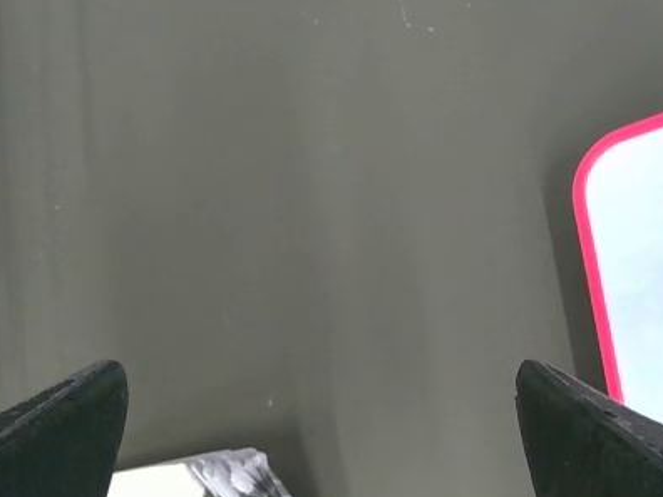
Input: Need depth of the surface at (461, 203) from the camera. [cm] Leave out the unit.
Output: 32.3
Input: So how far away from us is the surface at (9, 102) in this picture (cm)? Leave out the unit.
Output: 37.7
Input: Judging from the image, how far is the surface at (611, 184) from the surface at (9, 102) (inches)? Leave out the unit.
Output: 12.7
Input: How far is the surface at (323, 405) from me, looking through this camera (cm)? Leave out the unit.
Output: 31.2
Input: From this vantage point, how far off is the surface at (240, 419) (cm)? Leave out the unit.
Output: 31.7
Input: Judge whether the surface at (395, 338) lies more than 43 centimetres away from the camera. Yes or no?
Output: no
